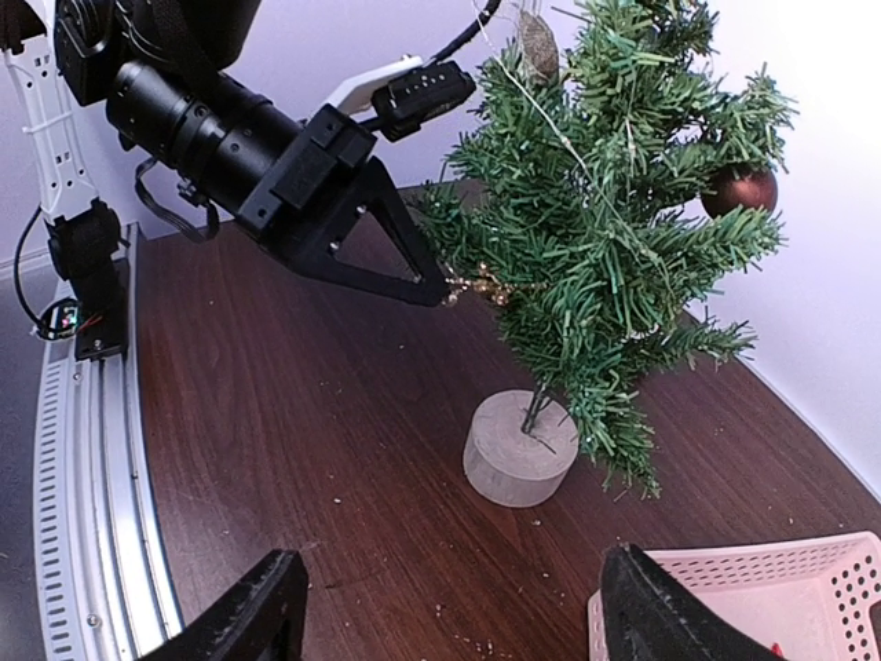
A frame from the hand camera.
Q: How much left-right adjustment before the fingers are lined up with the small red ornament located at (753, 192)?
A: Right by 149 mm
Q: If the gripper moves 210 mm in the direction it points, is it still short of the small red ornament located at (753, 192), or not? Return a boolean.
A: False
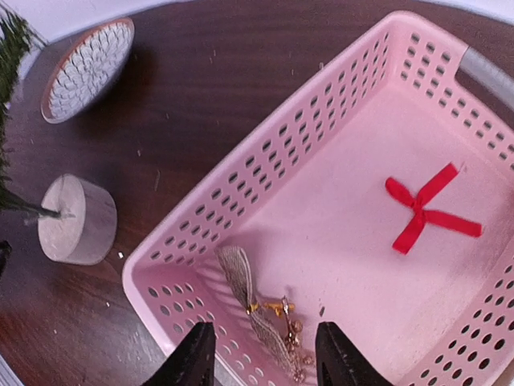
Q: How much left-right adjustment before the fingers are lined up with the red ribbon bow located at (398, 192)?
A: Right by 112 mm
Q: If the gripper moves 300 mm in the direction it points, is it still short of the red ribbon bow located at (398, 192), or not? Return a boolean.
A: False
